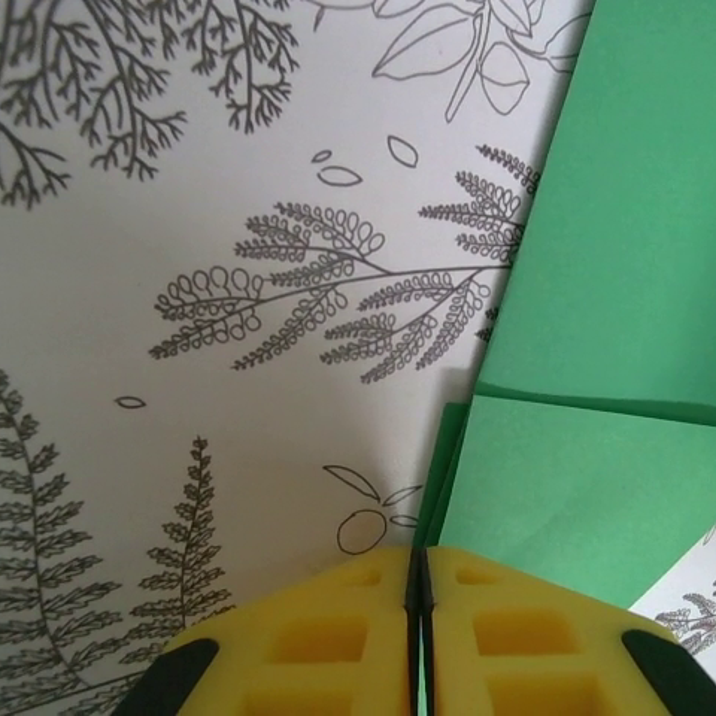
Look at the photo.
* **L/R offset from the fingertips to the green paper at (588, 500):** right 3.3 centimeters
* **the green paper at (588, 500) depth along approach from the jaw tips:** 2.1 centimeters
